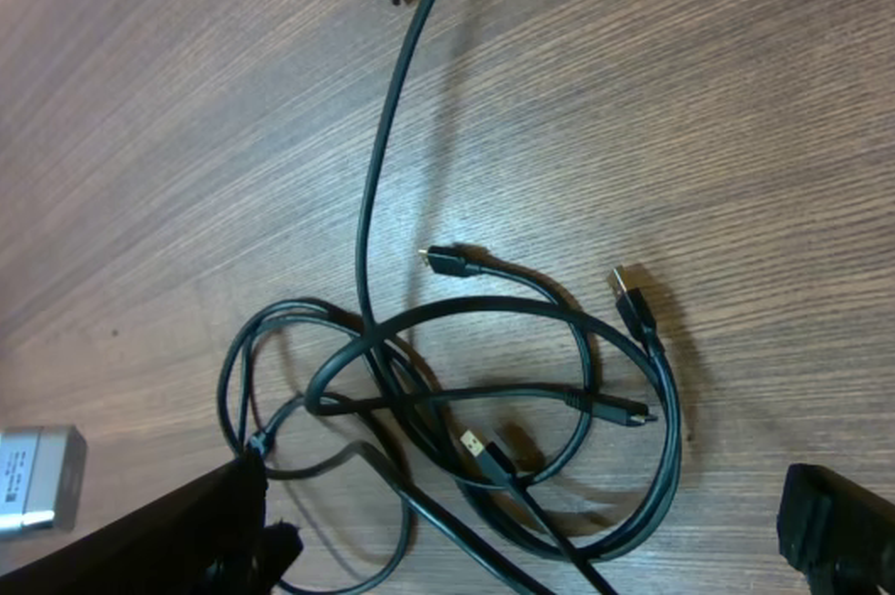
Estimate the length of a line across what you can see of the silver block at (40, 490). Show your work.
True span ≈ 4.0 cm
Endpoints: (40, 426), (40, 529)
Span in pixels = 529 − 426 = 103 px
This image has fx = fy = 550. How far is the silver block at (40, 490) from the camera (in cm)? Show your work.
Distance from the camera = focal length × true span ÷ span in pixels = 550 × 4.0 ÷ 103 = 21.4 cm
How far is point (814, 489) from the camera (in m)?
0.088
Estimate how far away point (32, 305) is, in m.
0.490
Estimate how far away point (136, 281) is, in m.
0.408
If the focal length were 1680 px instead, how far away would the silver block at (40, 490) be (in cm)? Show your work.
Distance from the camera = focal length × true span ÷ span in pixels = 1680 × 4.0 ÷ 103 = 65.2 cm
